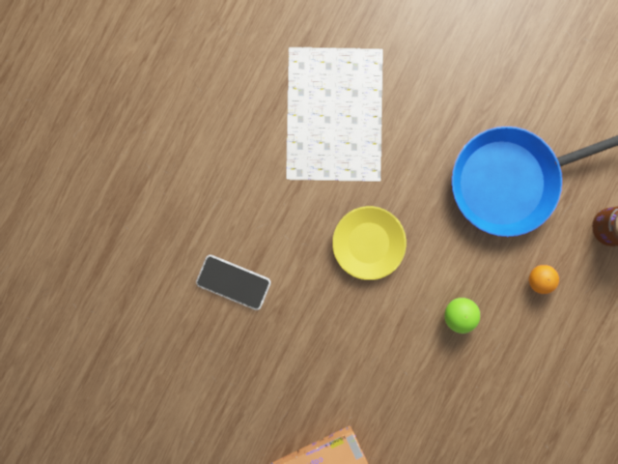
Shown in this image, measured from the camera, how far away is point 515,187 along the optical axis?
5.395 ft

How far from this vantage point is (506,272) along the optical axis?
164.2 centimetres

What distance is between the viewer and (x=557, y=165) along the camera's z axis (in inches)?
63.23

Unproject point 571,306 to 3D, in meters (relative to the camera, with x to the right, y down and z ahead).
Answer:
(0.585, 0.167, 1.639)

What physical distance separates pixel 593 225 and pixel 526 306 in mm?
233

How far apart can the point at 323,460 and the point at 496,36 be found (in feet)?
3.326

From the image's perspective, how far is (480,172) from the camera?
1.645m

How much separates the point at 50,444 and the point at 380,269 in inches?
32.55

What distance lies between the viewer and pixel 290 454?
162.0 centimetres

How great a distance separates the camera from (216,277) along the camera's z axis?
163.1cm

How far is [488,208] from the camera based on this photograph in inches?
64.66

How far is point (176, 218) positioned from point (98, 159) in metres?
0.220

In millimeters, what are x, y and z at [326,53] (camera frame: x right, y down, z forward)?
(40, -402, 1657)

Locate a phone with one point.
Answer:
(233,282)

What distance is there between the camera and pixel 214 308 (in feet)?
5.371
